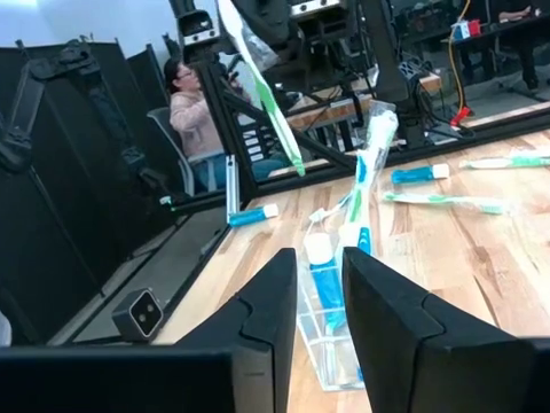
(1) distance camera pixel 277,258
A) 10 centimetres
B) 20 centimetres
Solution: A
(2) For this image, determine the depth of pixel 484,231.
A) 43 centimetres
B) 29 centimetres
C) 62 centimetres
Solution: A
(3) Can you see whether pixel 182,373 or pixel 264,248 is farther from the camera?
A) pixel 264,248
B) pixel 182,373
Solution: A
